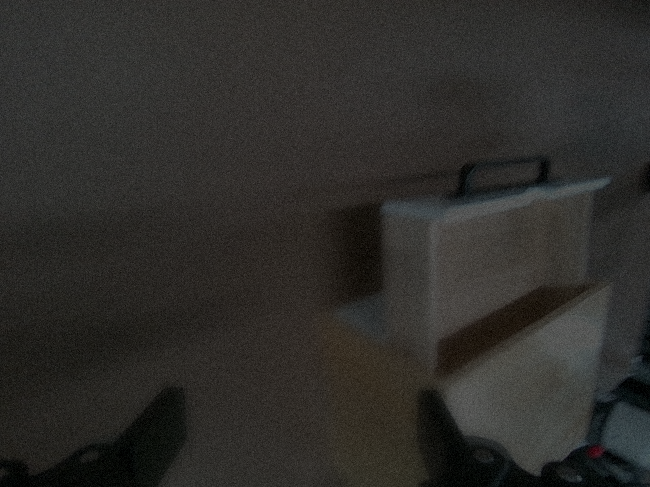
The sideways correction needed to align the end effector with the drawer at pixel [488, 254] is 228 millimetres right.
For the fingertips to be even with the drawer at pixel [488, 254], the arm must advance 372 millimetres.
